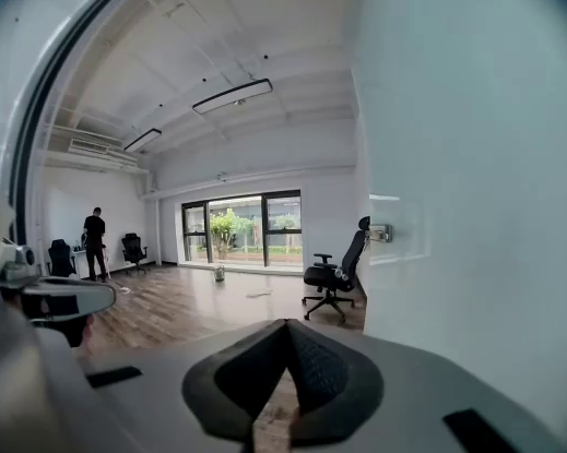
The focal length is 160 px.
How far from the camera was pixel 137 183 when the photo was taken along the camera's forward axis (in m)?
4.063

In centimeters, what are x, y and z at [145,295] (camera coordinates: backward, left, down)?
(-220.5, 238.7, 114.8)

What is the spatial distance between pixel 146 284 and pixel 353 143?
490.9 centimetres

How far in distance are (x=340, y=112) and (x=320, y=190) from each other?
1.597 meters

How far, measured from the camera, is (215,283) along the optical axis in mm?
2966

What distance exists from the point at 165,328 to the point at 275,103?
389.5 centimetres

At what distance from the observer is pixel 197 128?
128.18 inches

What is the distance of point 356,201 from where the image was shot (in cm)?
280.9

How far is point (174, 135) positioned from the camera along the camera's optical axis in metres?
3.377

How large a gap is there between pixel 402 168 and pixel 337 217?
102.00 inches

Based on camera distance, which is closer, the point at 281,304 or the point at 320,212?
the point at 281,304

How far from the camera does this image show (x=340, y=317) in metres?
1.674

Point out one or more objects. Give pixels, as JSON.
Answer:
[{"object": "door", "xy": [481, 216]}]

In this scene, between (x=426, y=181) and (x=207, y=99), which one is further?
(x=207, y=99)

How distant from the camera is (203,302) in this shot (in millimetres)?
2116

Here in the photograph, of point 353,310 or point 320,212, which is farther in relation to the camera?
point 320,212

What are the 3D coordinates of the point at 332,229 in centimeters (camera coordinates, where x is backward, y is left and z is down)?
(-306.3, -93.6, 5.6)

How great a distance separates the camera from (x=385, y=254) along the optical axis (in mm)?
653
